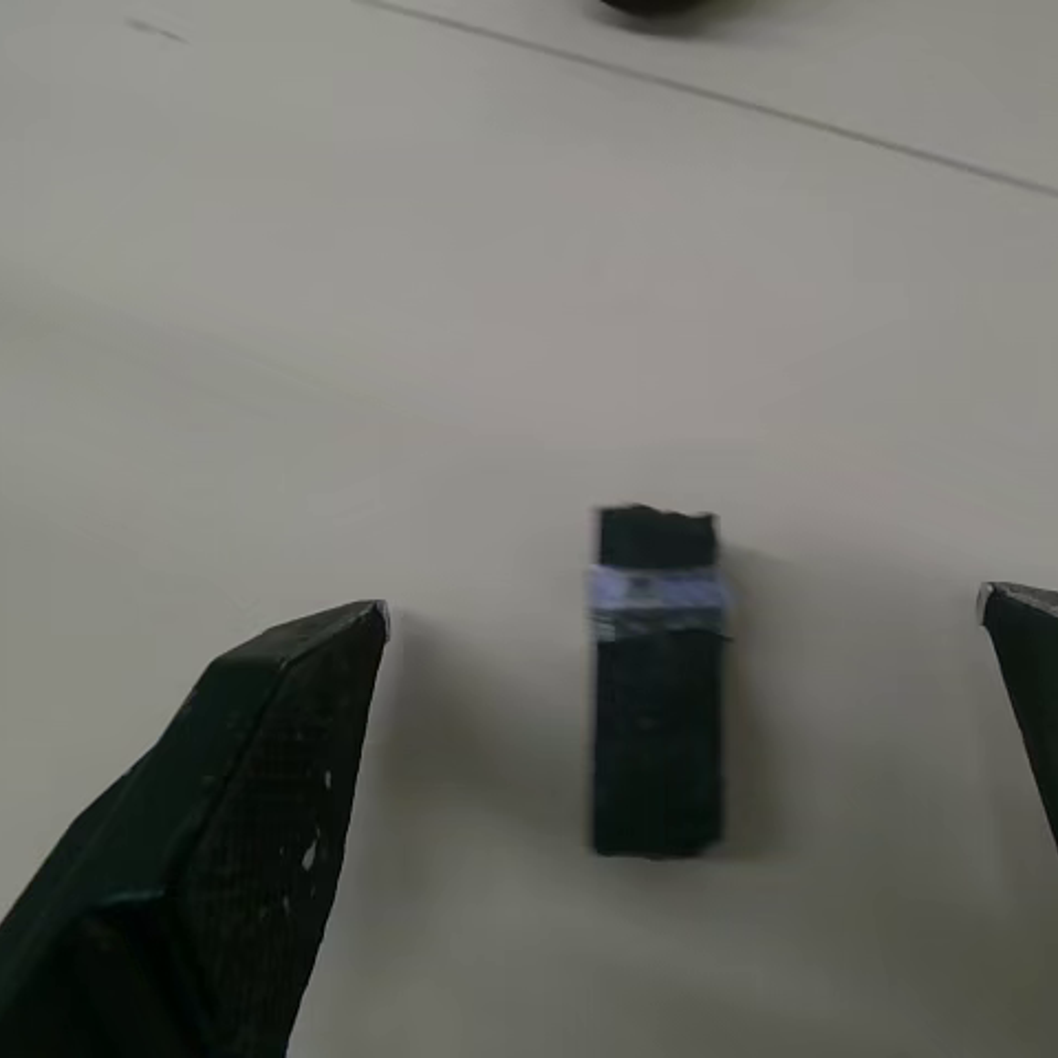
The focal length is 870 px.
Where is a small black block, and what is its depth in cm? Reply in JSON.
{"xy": [657, 682], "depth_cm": 9.1}
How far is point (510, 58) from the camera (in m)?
0.168
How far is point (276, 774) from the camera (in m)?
0.070
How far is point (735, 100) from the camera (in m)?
0.161
